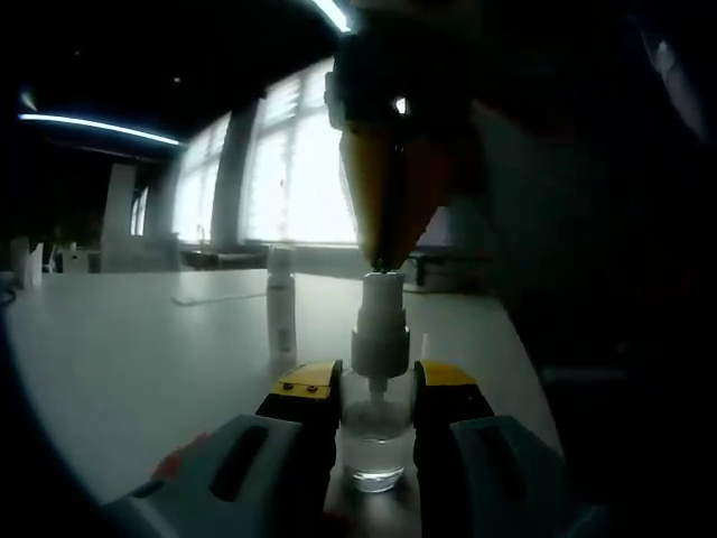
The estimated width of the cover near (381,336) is 1.8 cm.
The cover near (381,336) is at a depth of 8.1 cm.
